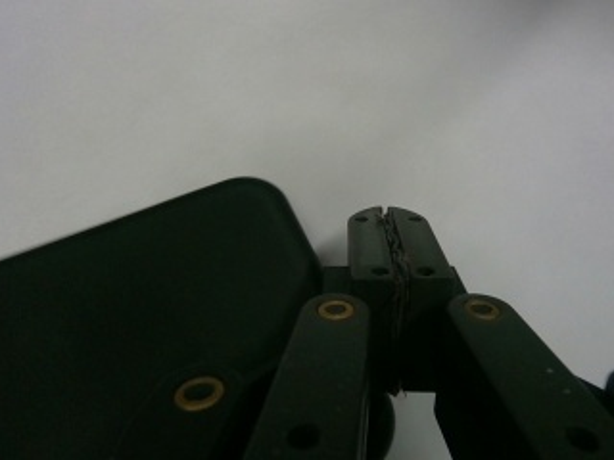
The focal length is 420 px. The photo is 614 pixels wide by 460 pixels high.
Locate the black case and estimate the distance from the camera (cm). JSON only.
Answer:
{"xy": [119, 324], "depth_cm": 9.5}

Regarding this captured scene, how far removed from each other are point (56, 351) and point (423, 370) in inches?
2.97

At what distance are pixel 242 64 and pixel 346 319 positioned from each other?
11.0 centimetres

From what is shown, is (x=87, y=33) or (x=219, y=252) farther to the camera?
(x=87, y=33)

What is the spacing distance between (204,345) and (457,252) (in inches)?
2.79

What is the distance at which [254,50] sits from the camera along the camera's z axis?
14.8 cm

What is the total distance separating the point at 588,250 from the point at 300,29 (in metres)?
0.12

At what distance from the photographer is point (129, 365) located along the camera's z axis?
0.298 feet

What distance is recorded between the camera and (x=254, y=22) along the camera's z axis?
0.507 ft

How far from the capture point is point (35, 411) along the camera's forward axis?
0.09 metres

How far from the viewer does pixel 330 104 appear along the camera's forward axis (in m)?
0.14

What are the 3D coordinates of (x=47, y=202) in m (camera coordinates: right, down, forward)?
(-0.070, -0.008, 0.119)

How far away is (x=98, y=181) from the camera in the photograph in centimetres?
12.3

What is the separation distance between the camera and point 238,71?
14.3 centimetres

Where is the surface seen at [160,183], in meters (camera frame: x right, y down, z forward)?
(-0.041, -0.013, 0.122)

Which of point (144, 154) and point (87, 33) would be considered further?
point (87, 33)

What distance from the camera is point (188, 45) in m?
0.15

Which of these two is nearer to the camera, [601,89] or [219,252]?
[219,252]
